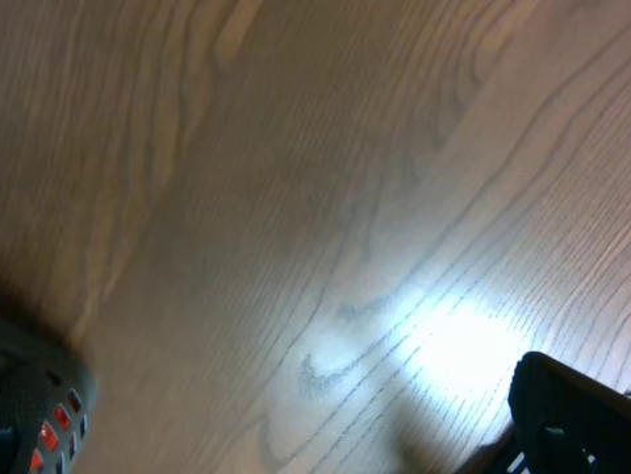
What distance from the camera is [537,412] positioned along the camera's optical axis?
0.271ft

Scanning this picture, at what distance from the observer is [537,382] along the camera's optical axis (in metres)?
0.083

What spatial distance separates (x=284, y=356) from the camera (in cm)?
38.5

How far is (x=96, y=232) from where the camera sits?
352 mm

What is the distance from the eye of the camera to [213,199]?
35.0 centimetres

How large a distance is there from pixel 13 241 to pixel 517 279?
1.436 feet

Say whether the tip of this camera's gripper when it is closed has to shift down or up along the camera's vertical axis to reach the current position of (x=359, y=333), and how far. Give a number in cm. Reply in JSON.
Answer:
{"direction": "down", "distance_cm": 5.1}

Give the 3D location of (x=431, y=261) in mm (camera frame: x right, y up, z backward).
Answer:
(98, -21, -371)

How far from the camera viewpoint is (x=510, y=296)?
1.256 ft

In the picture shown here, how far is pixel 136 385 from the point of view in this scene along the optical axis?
386mm

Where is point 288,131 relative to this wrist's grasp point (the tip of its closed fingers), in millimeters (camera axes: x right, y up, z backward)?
(-14, 119, -246)

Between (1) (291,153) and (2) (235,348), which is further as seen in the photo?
(2) (235,348)

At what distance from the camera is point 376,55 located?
331mm

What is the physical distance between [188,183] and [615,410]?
32.6 cm

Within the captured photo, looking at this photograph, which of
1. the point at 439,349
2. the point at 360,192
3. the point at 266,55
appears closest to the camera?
the point at 266,55

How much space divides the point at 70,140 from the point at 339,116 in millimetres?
221

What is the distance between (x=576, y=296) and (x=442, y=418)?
160 mm

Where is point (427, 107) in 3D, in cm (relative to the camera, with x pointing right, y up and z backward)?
(8.8, 10.2, -34.2)

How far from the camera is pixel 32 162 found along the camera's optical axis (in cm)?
33.6

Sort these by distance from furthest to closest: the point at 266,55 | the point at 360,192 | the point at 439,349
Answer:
the point at 439,349 → the point at 360,192 → the point at 266,55

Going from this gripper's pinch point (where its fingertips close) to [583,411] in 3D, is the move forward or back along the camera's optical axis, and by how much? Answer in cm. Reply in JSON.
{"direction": "back", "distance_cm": 2.6}

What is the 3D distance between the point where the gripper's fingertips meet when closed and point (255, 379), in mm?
314

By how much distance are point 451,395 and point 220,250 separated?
250mm

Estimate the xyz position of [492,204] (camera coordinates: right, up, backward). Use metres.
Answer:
(0.145, 0.027, -0.363)

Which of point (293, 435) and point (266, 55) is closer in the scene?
point (266, 55)

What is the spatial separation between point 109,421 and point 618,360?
47.3 cm
